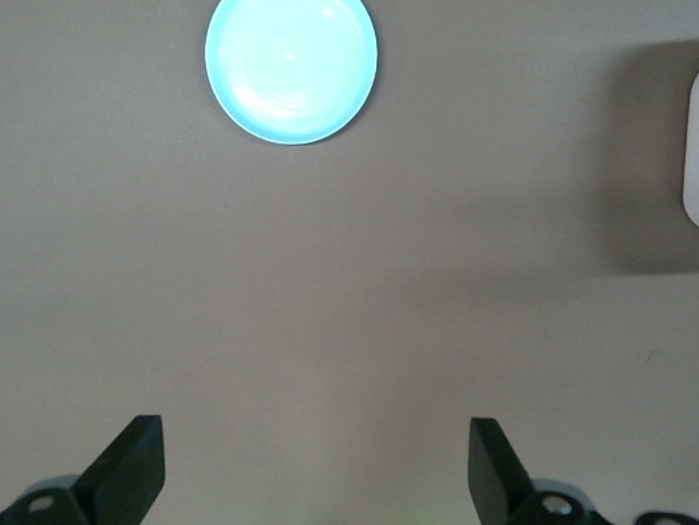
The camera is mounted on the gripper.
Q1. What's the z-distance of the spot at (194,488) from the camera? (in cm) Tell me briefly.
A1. The range from the camera to the spot at (194,488) is 69.1 centimetres.

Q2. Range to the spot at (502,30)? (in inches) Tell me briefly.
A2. The spot at (502,30) appears at a camera distance of 21.6 inches.

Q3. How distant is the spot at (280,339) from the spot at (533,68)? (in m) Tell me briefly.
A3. The distance separating the spot at (533,68) and the spot at (280,339) is roughly 0.425 metres.

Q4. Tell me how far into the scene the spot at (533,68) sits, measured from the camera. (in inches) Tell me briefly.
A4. The distance from the camera to the spot at (533,68) is 21.9 inches.

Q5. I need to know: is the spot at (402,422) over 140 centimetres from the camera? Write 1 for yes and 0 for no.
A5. 0

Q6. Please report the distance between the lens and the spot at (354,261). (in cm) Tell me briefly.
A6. Relative to the camera, the spot at (354,261) sits at a depth of 61.3 centimetres.

